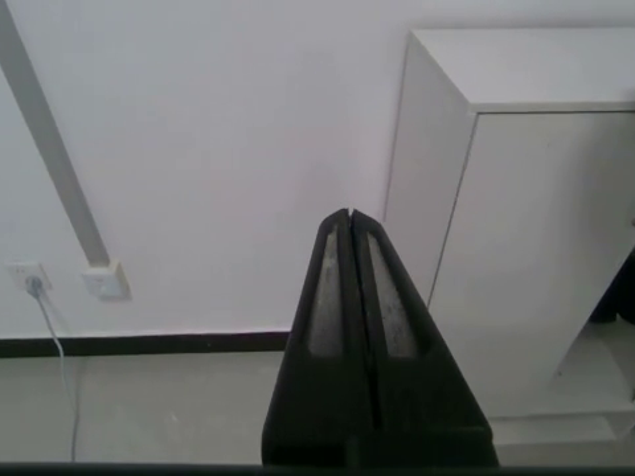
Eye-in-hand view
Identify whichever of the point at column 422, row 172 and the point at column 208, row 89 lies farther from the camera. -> point at column 208, row 89
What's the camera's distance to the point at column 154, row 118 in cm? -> 68.2
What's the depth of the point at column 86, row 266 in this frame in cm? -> 86.1
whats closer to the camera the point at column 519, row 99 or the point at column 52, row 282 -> point at column 519, row 99
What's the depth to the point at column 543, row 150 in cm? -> 43.1
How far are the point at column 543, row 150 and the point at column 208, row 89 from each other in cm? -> 47.0
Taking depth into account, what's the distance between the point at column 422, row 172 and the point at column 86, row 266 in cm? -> 68.1
